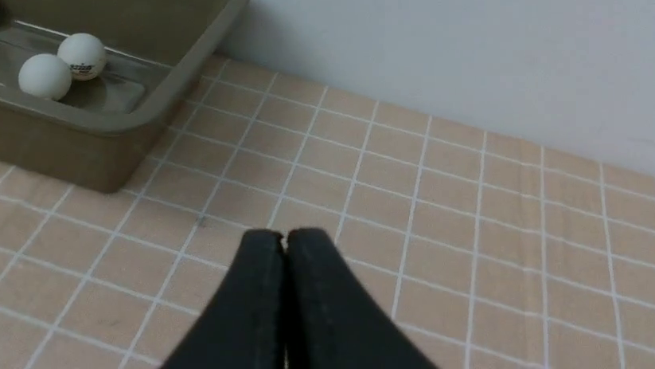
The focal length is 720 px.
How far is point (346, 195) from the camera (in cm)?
54.7
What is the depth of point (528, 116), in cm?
62.0
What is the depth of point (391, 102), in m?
0.653
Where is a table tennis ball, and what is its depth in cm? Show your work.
Location: (44, 79)
Edge pixels: (21, 67), (70, 84)
Apparent size = sqrt((70 - 21)**2 + (84 - 67)**2) = 52 px
Actual size ~ 3.9 cm
Distance = focal length * actual size / apparent size = 720 * 3.9 / 52 = 54.0 cm
